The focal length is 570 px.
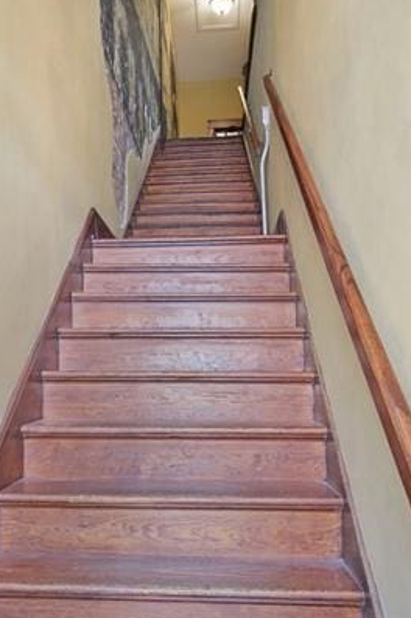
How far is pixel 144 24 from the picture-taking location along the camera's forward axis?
532cm

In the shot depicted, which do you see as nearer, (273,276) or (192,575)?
(192,575)

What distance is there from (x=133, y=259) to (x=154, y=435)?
1.29 meters

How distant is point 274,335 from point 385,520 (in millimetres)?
1071

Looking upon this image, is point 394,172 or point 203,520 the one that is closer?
point 394,172

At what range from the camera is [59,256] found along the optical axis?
2403 millimetres

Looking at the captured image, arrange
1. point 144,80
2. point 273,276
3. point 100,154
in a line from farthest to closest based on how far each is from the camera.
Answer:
1. point 144,80
2. point 100,154
3. point 273,276

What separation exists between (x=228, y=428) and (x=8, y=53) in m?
1.40

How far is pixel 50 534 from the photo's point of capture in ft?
5.03

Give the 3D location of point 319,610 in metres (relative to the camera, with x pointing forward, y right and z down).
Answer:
(1.30, 0.27, 0.71)

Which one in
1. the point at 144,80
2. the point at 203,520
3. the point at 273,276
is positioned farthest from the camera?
the point at 144,80

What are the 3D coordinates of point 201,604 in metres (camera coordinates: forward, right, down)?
(1.31, -0.01, 0.71)

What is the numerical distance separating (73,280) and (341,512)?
5.17 feet

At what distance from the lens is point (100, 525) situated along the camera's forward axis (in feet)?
5.06

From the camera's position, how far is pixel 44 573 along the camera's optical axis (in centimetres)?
138

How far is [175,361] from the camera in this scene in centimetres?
223

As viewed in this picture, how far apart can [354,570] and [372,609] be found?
0.15 meters

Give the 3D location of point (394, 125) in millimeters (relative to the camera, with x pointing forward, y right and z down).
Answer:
(1208, 376, -363)

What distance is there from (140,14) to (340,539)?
16.1 feet

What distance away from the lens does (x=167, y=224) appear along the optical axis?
14.5 feet

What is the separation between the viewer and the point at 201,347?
7.35 feet

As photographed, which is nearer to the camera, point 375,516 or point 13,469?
point 375,516

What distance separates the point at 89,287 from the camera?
8.80 feet
